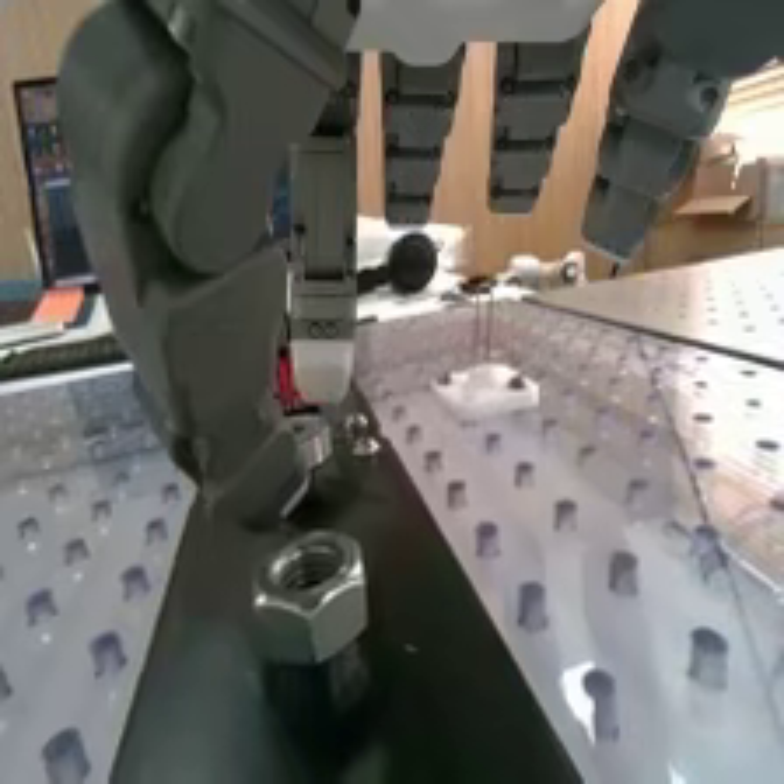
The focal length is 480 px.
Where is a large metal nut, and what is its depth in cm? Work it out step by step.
Position in the image: (309, 596)
Opposite edges: (257, 598), (365, 598)
Size in the image = 365 - 257 = 108 px
Physical size ≈ 1.8 cm
Depth = focal length * physical size / size in the image = 480 * 1.8 / 108 = 8.0 cm
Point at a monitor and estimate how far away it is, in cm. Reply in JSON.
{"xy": [61, 250], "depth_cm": 94.1}
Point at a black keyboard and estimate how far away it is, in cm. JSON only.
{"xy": [96, 351], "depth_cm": 80.7}
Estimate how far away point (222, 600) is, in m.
0.108
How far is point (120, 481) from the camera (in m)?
0.197
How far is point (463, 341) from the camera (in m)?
0.327
